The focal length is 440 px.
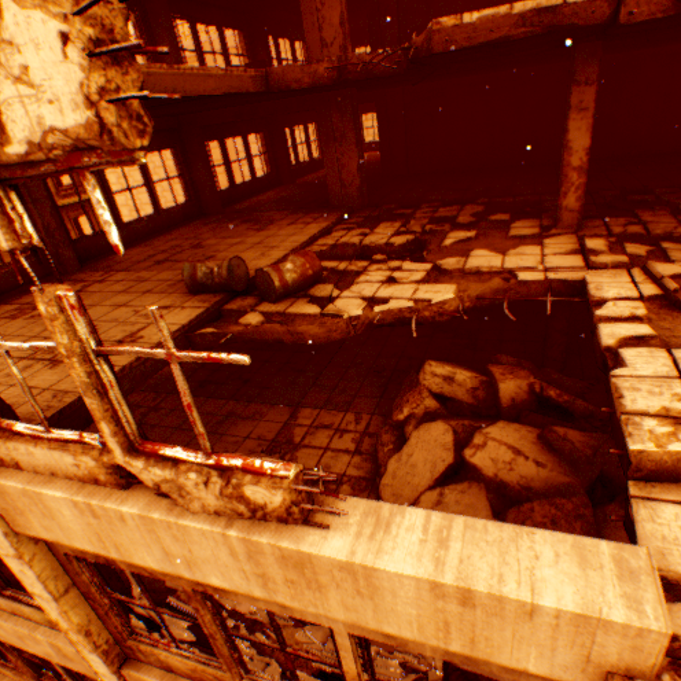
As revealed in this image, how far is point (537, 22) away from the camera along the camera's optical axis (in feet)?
16.8

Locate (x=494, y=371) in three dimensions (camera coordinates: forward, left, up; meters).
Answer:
(6.85, -2.46, -0.50)

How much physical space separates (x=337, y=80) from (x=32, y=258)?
22.4ft

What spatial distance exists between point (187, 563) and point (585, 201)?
1007cm

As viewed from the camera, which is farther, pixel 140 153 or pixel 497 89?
pixel 497 89

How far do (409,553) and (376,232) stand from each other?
25.7ft

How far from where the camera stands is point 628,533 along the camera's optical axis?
300 centimetres

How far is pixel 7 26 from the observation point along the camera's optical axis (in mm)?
1787

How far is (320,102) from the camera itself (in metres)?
10.9

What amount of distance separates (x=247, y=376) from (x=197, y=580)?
7617mm

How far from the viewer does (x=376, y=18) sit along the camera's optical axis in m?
14.0

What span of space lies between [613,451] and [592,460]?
7.14ft

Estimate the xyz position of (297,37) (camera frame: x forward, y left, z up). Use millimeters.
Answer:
(18488, 1709, 12221)

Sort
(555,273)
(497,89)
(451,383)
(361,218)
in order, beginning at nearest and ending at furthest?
(555,273), (451,383), (361,218), (497,89)

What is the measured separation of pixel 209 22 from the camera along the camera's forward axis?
1370 cm

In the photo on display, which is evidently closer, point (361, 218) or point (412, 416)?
point (412, 416)

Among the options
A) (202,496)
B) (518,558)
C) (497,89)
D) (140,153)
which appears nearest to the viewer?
(140,153)

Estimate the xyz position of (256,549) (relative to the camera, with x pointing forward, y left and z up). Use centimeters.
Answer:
(272, 52, -131)

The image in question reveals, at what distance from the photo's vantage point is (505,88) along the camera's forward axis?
13539 millimetres

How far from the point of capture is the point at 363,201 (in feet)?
38.2

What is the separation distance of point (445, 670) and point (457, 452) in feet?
11.2

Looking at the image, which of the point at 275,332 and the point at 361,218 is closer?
the point at 275,332

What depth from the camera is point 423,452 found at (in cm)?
643
